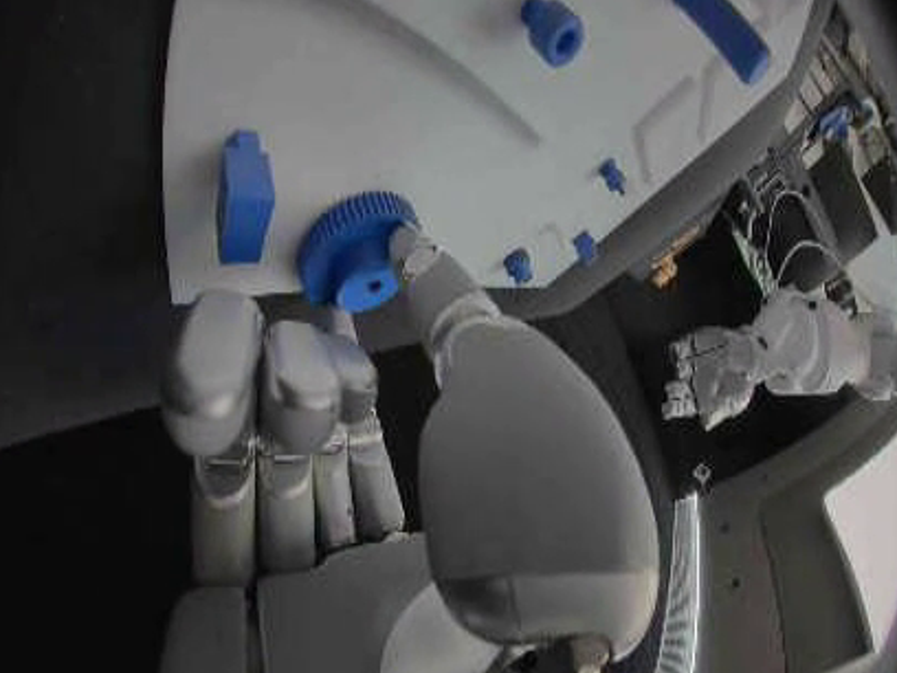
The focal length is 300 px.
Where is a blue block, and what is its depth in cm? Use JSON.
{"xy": [245, 199], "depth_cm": 6.2}
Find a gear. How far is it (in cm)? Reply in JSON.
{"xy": [352, 249], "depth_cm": 11.7}
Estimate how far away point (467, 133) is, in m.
0.104
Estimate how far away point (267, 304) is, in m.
0.152
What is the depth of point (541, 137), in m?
0.117
